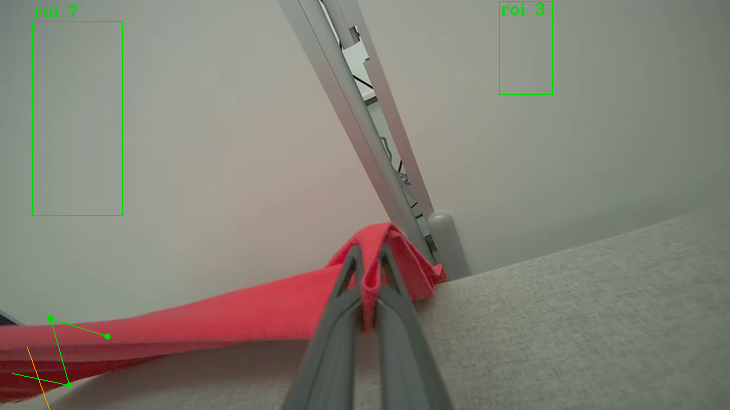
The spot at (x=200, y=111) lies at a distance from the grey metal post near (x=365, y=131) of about 223 millimeters.
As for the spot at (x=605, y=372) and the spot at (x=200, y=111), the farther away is the spot at (x=200, y=111).
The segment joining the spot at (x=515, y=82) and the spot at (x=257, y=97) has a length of 314 millimeters.
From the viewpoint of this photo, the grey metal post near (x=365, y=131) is 373 millimeters away.
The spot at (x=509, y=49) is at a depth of 306 millimeters.
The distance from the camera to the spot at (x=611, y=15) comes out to 268 millimeters.
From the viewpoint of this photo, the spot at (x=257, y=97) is 357 millimeters away.
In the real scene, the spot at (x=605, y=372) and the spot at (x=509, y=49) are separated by 335 millimeters, point to point.
